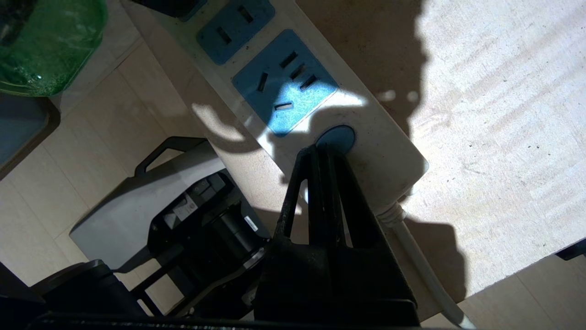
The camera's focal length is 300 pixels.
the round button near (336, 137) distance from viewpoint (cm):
13.2
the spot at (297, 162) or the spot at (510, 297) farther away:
spot at (510, 297)
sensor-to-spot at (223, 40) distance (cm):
13.8
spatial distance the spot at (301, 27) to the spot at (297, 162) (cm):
6.1
